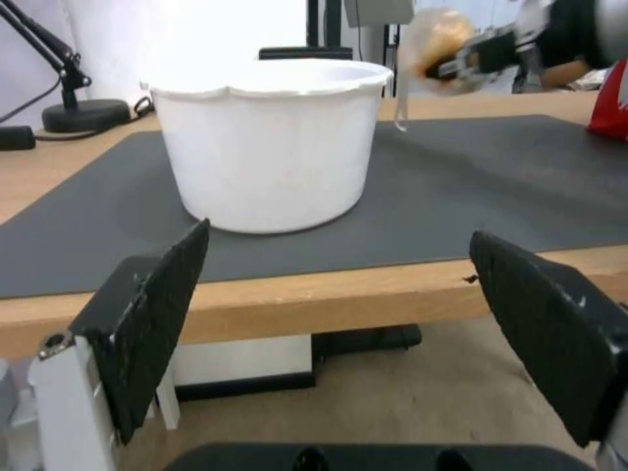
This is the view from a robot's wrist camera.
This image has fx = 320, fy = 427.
the bowl at column 267, row 140 or the bag at column 436, row 40 nearer to camera

the bowl

pixel column 337, row 174 or pixel column 390, row 182 nearer to camera

pixel column 337, row 174

pixel column 168, row 91 or pixel column 479, row 417 nearer to camera

pixel column 168, row 91

pixel column 283, row 146 or pixel column 593, row 358 nearer to camera

pixel column 593, row 358

Distance of pixel column 568, row 280 from the lens? I need it in cm.

8.4 centimeters

